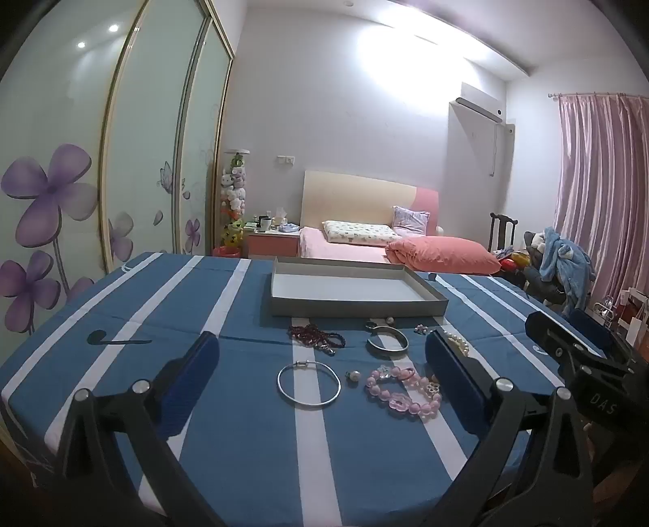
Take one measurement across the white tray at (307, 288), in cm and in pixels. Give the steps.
True span ~ 34.9 cm
Edges: (270, 286), (443, 295)
Span in the image = sqrt((443 - 270)**2 + (295 - 286)**2) = 173 px
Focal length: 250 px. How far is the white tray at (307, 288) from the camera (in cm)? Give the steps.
Distance = focal length * true span / span in the image = 250 * 34.9 / 173 = 50.4 cm
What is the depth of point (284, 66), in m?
1.910
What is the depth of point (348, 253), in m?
1.816
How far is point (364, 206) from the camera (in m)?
2.412
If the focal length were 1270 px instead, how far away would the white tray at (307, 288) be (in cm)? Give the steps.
Distance = focal length * true span / span in the image = 1270 * 34.9 / 173 = 256.2 cm
